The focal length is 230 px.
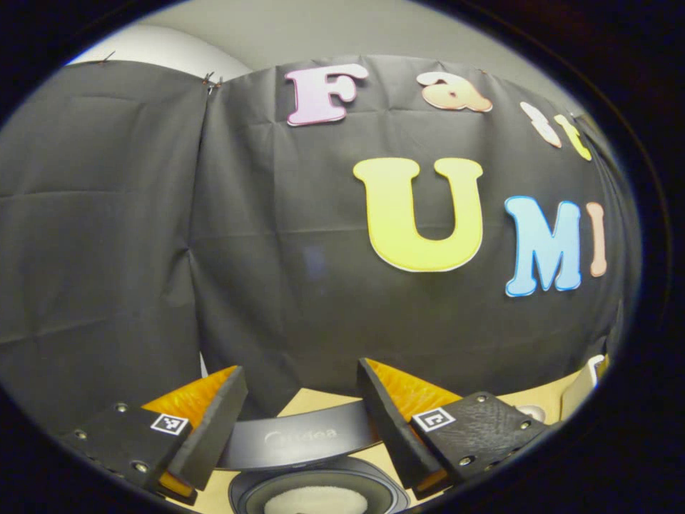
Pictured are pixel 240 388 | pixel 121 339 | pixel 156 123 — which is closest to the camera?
pixel 240 388

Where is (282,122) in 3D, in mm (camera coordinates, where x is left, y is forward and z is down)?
(172, 605, -503)

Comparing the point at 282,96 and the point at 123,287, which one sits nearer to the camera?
the point at 123,287

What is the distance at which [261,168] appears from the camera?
0.624 m

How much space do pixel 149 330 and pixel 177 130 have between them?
0.788 m

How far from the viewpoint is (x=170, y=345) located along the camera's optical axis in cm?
50.0

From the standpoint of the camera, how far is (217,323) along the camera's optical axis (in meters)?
0.650

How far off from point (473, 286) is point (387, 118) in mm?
602

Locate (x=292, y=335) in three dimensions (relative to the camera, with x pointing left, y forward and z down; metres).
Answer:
(0.150, 0.656, 0.276)

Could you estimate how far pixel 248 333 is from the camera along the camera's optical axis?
0.671 metres

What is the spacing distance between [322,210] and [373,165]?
20.4 cm

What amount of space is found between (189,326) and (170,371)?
7.65 inches

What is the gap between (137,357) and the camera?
15.13 inches

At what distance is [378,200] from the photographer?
1.914 feet

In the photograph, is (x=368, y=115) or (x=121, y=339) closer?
(x=121, y=339)

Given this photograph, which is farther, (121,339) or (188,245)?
(188,245)

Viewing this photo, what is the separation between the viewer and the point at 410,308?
59.6 centimetres

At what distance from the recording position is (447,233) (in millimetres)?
567

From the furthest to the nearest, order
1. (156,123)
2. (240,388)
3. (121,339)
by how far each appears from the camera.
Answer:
(156,123), (121,339), (240,388)

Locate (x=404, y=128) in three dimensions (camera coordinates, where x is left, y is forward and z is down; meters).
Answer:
(-0.201, 0.558, -0.424)

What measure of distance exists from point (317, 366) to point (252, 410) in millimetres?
441

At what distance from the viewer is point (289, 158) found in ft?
2.004

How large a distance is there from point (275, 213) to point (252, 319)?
38.9cm
